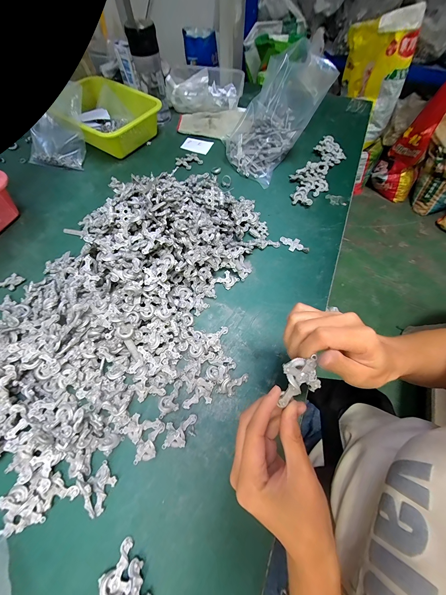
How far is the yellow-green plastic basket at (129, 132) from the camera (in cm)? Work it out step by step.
Edge pixels: (81, 105), (161, 105)
Real size: about 21.3 cm
Size in pixels = 161 - 81 = 80 px
Focal length: about 230 px
Distance from the camera = focal length * real size / size in pixels = 230 * 21.3 / 80 = 61.2 cm
